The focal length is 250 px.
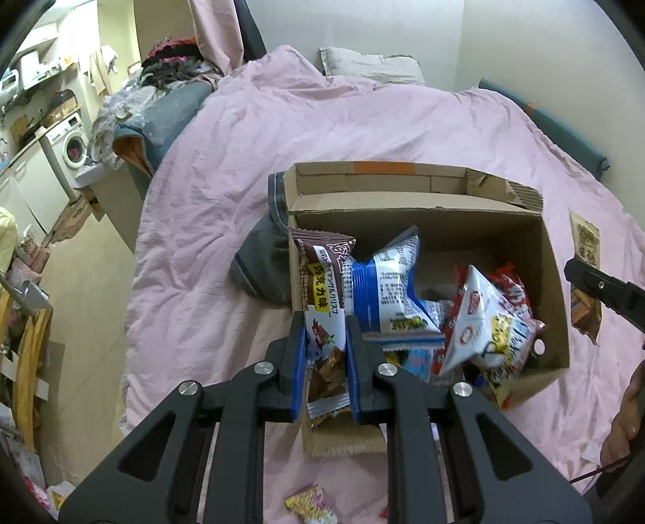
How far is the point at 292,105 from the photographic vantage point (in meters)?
0.680

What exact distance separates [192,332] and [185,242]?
14.2 cm

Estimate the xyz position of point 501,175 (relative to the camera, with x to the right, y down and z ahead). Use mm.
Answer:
(440, -206, 477)

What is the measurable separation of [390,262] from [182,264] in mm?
292

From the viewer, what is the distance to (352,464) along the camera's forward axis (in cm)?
17.9

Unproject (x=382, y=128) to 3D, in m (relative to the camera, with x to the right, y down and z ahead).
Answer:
(0.169, -0.375, 0.630)

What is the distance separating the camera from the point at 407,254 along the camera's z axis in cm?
19.3

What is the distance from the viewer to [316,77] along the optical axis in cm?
75.0

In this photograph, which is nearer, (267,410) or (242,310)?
(267,410)

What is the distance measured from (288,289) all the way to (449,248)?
202 mm

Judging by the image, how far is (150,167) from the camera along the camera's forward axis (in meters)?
0.323

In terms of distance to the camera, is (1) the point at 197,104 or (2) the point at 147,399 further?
(1) the point at 197,104

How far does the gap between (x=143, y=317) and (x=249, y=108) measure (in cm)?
55.2

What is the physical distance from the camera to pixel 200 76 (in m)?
0.552

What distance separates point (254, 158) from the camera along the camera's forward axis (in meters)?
0.457

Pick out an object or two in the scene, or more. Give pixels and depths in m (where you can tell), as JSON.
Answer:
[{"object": "brown chocolate wafer packet", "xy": [325, 298], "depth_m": 0.105}, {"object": "red-and-white bag", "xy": [487, 323], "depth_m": 0.155}, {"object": "grey striped garment", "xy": [262, 262], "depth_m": 0.297}, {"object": "blue-and-white bag", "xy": [386, 290], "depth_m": 0.171}, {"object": "washing machine", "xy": [72, 141]}, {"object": "pillow", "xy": [370, 67], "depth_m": 1.091}]

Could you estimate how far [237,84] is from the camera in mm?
521

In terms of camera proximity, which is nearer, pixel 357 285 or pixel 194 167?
pixel 357 285
